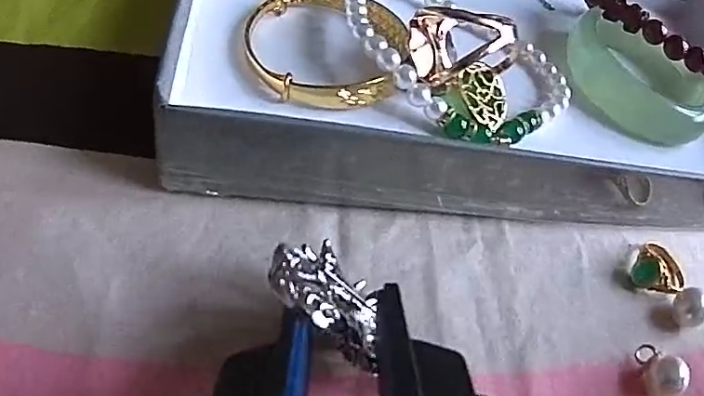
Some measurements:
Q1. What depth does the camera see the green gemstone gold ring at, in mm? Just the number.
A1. 164

